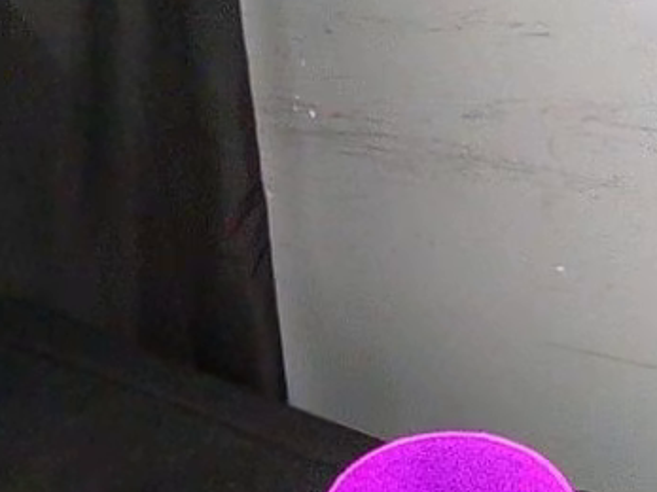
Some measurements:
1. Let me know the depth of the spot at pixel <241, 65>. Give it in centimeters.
86.2
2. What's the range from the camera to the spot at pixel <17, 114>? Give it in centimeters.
88.1
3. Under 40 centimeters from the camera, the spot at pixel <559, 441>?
No
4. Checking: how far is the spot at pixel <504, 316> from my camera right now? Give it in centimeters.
82.0
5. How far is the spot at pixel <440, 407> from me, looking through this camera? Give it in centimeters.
93.0
